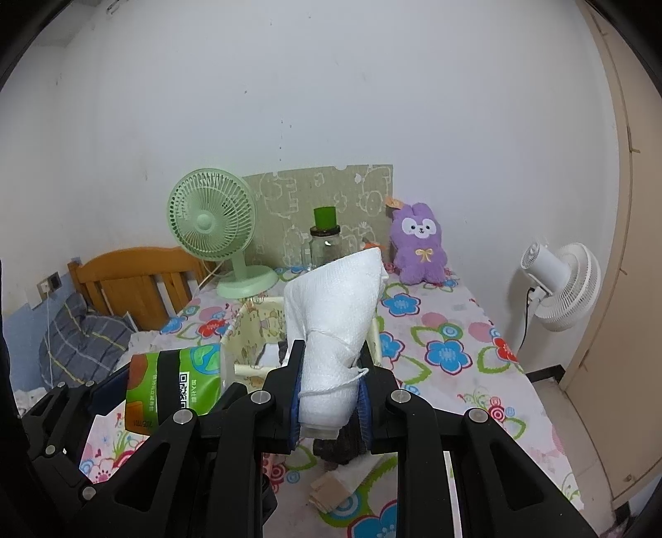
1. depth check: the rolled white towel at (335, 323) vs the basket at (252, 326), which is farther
The basket.
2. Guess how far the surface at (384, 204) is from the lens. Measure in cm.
~66.6 cm.
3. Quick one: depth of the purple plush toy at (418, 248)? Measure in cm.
~57.9 cm.
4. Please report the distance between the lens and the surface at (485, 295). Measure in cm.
~75.9 cm.
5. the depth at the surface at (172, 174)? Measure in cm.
~64.0 cm.
